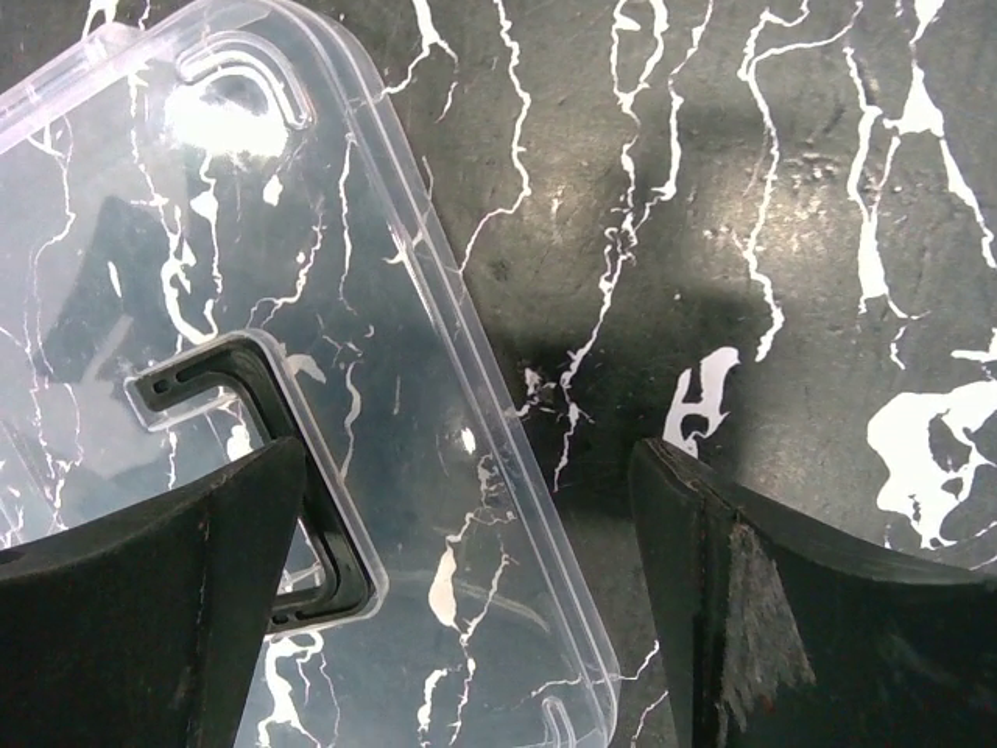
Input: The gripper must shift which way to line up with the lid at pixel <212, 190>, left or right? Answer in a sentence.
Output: To bring the tool in line with the lid at pixel <212, 190>, nudge it left.
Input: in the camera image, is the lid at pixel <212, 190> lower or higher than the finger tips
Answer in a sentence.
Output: The lid at pixel <212, 190> is higher in the camera image.
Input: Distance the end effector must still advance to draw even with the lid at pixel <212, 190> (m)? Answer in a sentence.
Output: The approach-axis offset between the TCP and the lid at pixel <212, 190> is 0.063 metres.
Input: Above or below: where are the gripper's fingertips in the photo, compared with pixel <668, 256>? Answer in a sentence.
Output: In the photo, the gripper's fingertips are below pixel <668, 256>.
